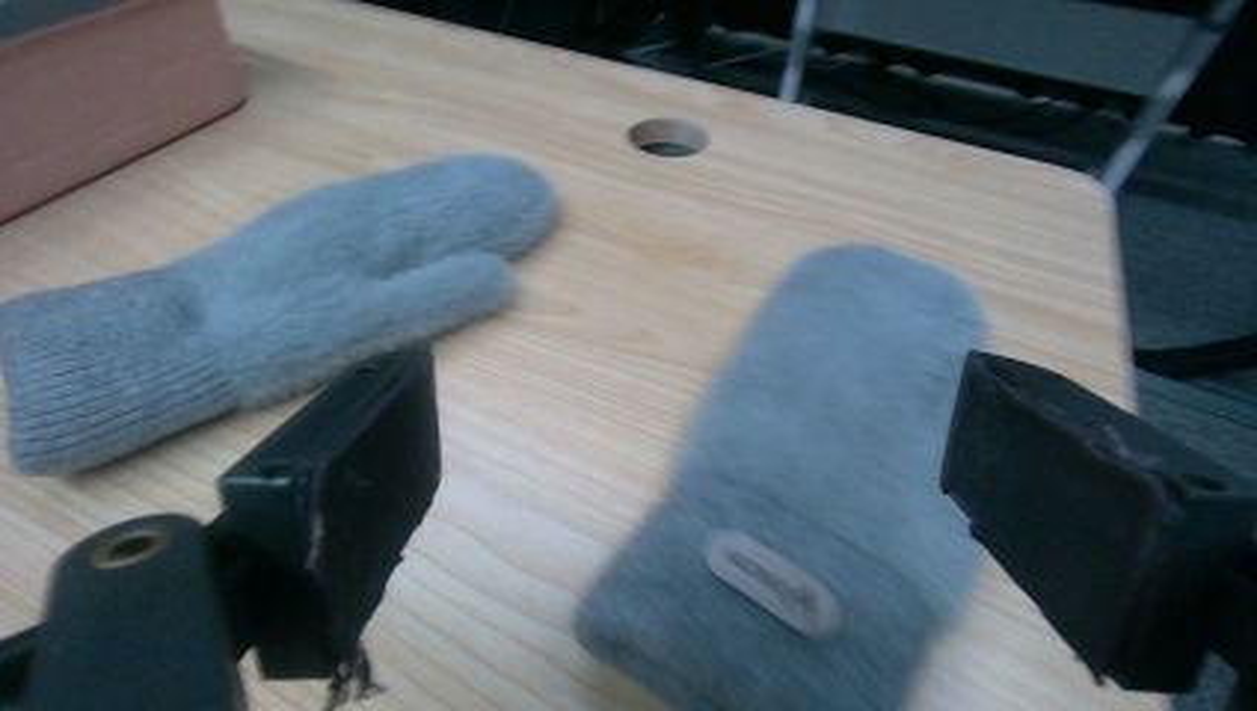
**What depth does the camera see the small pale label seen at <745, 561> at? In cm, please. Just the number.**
17

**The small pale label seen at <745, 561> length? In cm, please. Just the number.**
4

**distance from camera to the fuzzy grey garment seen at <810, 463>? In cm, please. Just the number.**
20

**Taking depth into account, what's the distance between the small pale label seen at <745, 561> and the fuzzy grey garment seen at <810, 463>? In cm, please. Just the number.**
4

